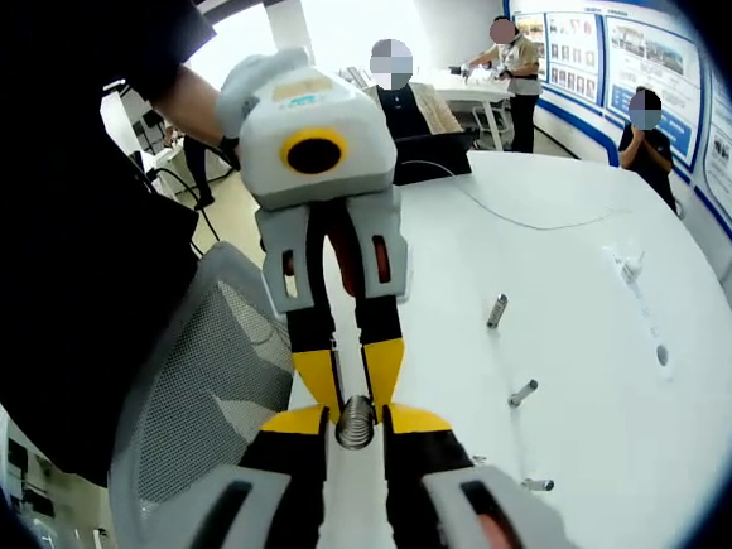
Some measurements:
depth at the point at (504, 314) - 33.0cm.
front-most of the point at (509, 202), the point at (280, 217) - The point at (280, 217).
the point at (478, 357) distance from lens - 29.7cm.
